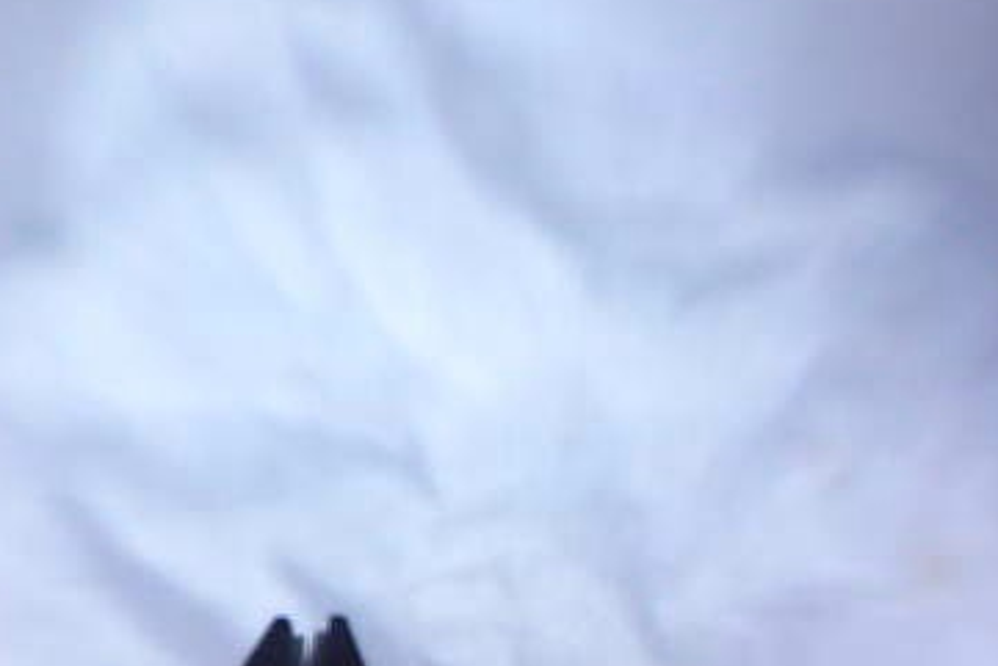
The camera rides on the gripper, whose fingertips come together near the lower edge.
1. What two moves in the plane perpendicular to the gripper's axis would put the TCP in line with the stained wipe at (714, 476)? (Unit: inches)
The gripper should go 2.0 inches right and 2.5 inches down.
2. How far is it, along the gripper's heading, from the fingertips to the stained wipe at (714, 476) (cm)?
That'd be 7.9 centimeters.
